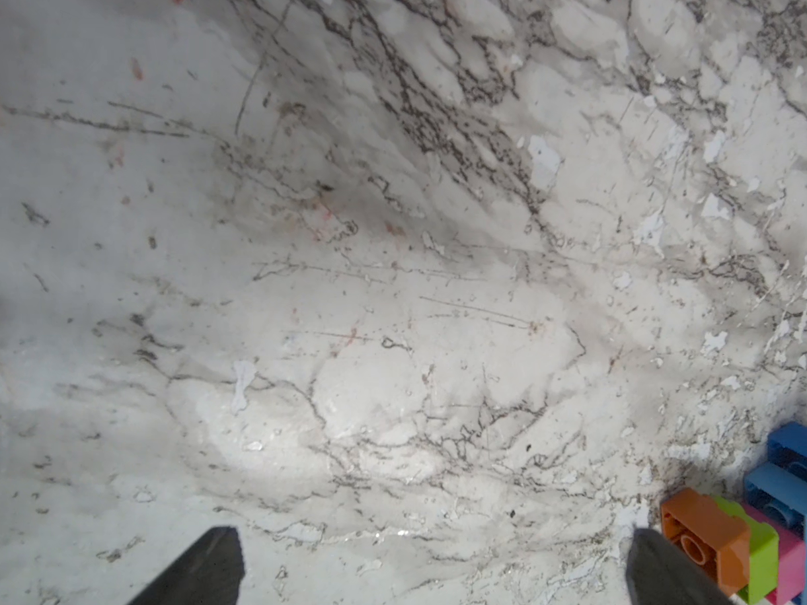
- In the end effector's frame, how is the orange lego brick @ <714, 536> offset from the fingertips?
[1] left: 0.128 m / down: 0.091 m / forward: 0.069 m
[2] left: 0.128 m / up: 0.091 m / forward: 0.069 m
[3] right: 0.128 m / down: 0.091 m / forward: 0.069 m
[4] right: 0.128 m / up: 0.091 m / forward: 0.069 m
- 3
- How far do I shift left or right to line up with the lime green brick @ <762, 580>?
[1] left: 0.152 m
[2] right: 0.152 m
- 2
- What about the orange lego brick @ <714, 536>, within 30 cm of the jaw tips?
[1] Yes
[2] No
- 1
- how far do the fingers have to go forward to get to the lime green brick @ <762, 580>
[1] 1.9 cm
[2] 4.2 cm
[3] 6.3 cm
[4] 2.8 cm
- 3
